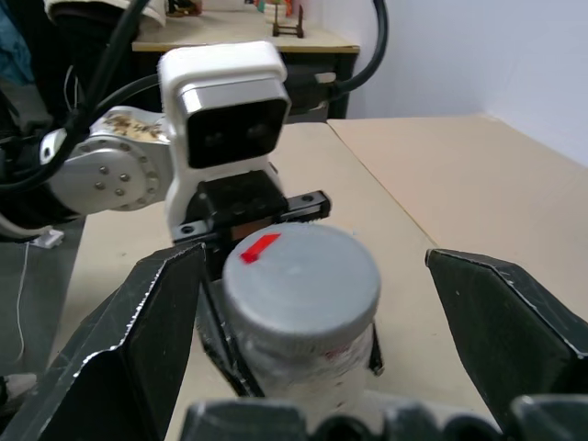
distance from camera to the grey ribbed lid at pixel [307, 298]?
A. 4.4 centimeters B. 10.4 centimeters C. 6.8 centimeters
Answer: B
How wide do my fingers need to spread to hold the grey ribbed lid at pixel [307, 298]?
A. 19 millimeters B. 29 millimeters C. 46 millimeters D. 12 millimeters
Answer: C
